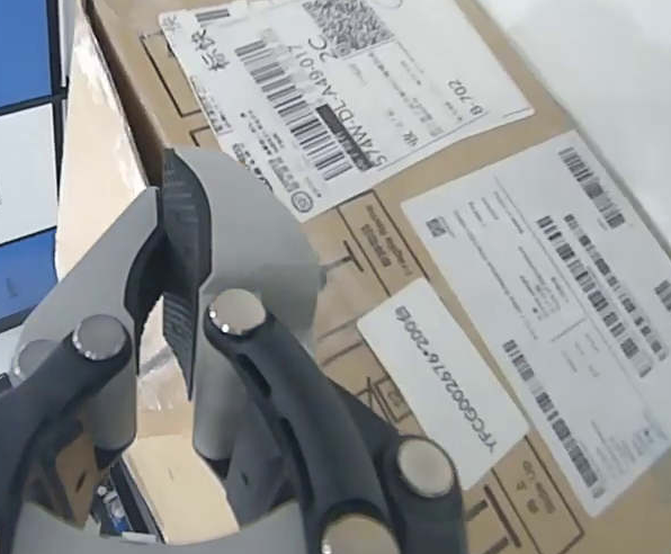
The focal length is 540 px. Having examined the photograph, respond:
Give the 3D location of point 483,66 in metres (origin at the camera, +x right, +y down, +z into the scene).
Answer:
(0.060, -0.083, 0.231)

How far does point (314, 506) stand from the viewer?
7.0 cm

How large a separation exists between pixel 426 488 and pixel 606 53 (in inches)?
7.65

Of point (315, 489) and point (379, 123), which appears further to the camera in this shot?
point (379, 123)

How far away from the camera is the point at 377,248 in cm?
18.2

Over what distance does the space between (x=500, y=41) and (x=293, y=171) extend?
122mm

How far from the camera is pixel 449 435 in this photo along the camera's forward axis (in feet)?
0.57

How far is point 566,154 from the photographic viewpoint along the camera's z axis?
0.23m

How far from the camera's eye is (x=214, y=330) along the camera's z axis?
0.276 ft

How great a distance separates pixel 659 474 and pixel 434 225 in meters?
0.10

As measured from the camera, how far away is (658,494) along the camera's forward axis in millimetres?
201

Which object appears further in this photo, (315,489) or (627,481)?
(627,481)

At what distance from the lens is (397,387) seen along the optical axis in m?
0.17

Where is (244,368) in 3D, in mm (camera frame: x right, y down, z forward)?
(-13, 14, 82)

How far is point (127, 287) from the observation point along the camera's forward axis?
0.305 ft

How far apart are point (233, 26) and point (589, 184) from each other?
142 millimetres

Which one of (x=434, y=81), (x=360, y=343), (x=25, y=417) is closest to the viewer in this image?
(x=25, y=417)

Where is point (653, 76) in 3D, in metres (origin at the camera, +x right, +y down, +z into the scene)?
(0.109, -0.069, 0.208)

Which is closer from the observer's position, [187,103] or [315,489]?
[315,489]

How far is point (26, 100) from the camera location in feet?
7.71

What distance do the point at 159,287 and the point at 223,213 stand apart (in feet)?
0.08

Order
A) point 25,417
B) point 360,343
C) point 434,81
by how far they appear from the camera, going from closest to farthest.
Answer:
1. point 25,417
2. point 360,343
3. point 434,81

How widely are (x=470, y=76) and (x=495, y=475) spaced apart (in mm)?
141
